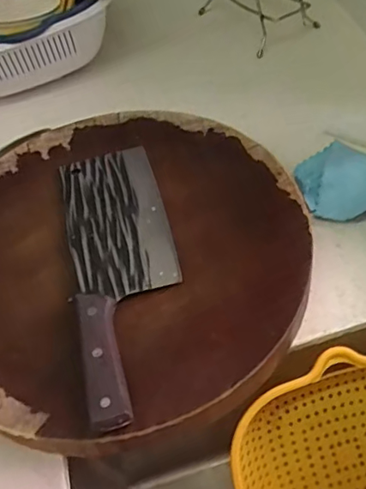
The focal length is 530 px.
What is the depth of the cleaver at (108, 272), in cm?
47.0
